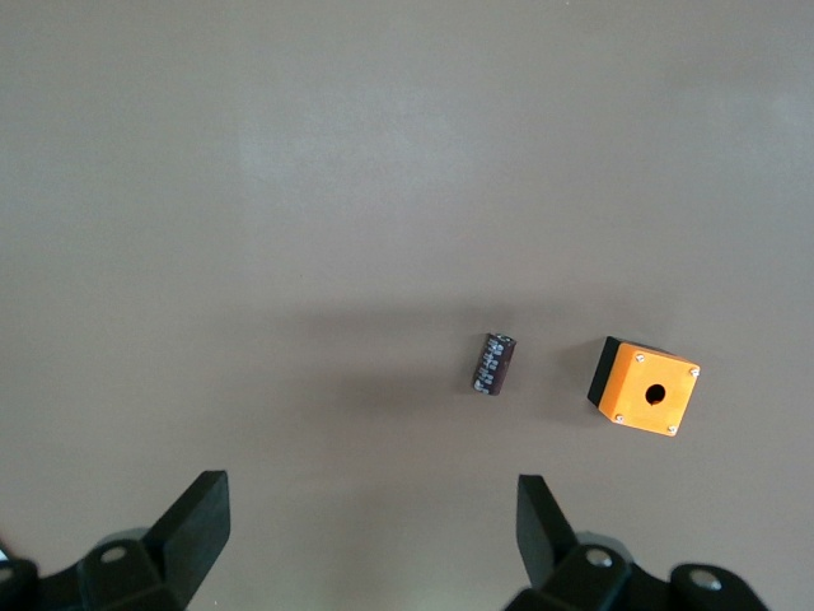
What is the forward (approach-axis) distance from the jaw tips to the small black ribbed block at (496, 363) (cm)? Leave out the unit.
34.4
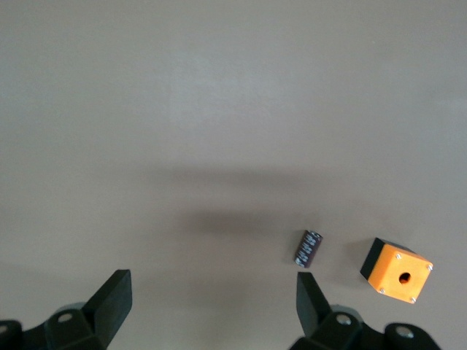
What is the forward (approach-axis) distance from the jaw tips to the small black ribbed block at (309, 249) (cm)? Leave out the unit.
31.5
